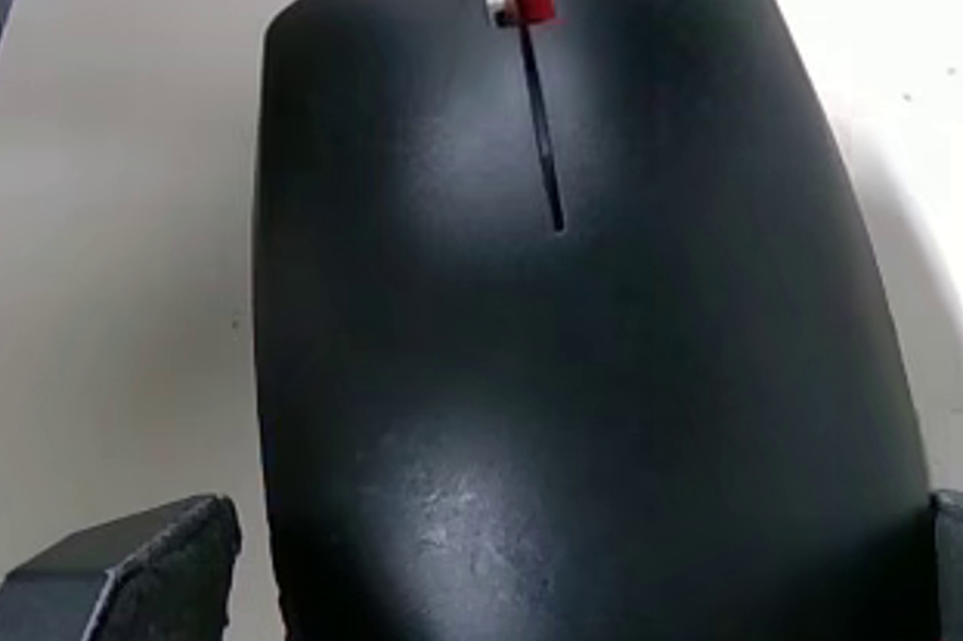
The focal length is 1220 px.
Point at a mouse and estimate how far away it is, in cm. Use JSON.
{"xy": [596, 481], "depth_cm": 9.6}
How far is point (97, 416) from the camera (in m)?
0.139
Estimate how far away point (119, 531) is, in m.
0.093
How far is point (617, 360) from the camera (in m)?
0.100
